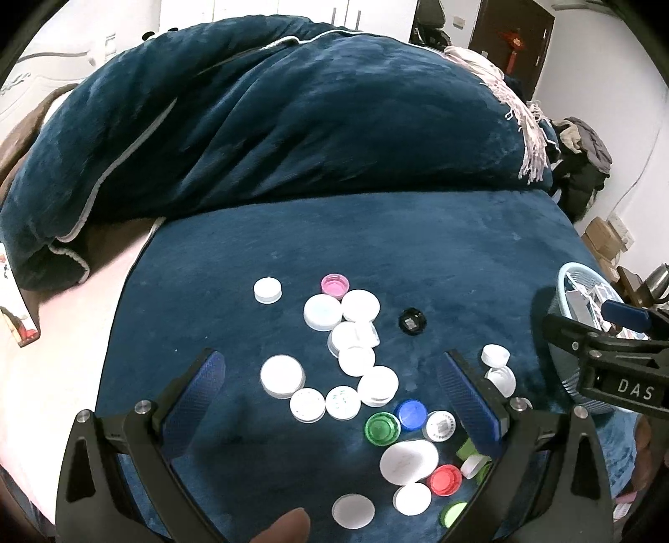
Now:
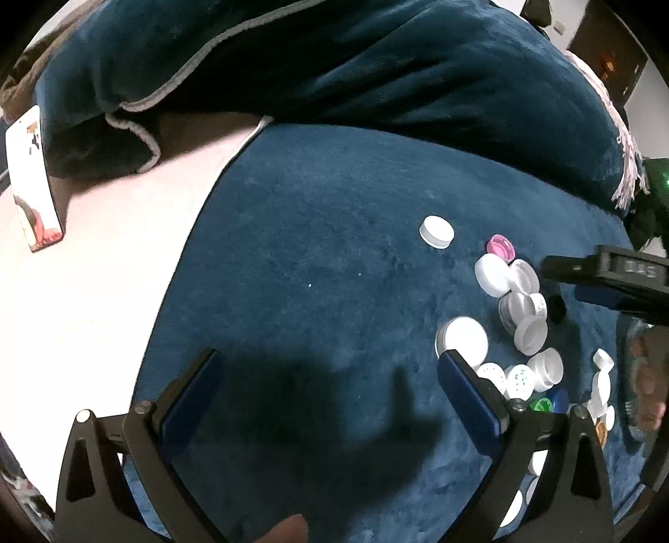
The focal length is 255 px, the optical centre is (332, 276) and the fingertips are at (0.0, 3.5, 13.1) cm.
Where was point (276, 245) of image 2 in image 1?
[157, 327]
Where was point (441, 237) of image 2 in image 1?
[267, 295]
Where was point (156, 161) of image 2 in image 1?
[87, 274]
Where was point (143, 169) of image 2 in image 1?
[81, 281]
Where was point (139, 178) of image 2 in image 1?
[79, 288]
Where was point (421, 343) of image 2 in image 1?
[247, 380]
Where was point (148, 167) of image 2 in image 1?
[83, 279]
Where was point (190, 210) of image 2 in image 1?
[110, 311]
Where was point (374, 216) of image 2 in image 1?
[220, 291]
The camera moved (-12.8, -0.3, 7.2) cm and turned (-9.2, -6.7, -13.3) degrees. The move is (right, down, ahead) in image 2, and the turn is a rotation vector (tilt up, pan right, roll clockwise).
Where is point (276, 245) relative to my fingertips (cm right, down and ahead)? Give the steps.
Same point in image 1: (157, 327)
Lens distortion: too large to triangulate
Estimated depth ~ 18.1 cm
Right of the camera ~ -4.1 cm
Down from the camera ~ -2.3 cm
Offset = (right, down, depth) - fingertips = (-4.1, -2.3, 18.1) - (0.0, 3.5, 13.1) = (-4.1, -5.8, 5.0) cm
Between the fingers? no
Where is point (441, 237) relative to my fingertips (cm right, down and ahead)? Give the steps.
Same point in image 1: (267, 295)
Lens distortion: too large to triangulate
Estimated depth ~ 20.0 cm
Right of the camera ~ 9.2 cm
Down from the camera ~ -3.3 cm
Offset = (right, down, depth) - fingertips = (9.2, -3.3, 20.0) - (0.0, 3.5, 13.1) = (9.2, -6.8, 6.9) cm
Between the fingers? no
